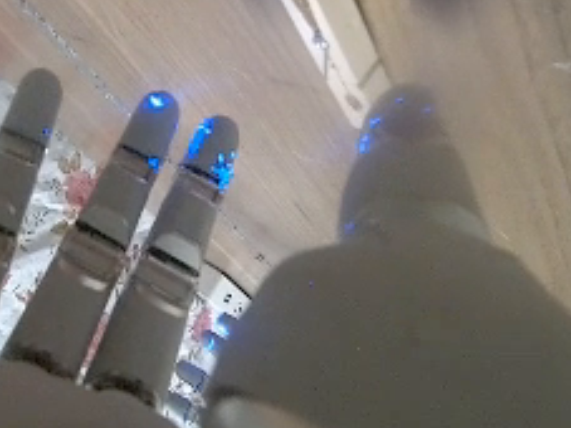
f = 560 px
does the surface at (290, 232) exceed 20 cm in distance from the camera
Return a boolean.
True

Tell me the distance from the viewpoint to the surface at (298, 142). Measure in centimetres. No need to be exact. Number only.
27

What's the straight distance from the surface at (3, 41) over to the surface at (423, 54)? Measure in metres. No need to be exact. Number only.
0.37

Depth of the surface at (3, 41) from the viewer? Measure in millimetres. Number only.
413

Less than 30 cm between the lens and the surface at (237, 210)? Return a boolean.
False

